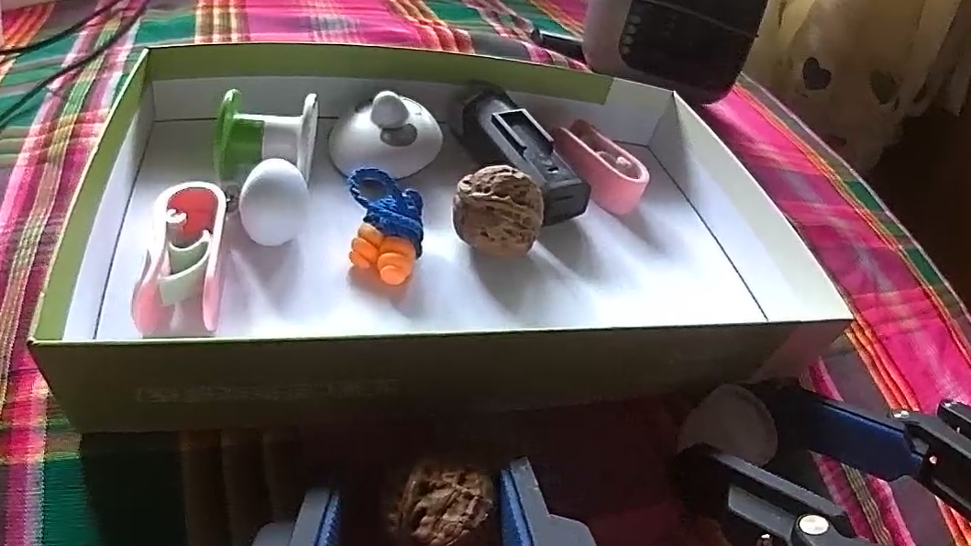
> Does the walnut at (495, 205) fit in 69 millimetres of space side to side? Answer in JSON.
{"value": true}
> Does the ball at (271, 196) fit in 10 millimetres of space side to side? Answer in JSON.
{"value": false}
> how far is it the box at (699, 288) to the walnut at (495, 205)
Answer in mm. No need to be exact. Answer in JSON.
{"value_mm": 94}
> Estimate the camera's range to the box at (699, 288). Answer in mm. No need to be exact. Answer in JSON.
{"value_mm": 201}
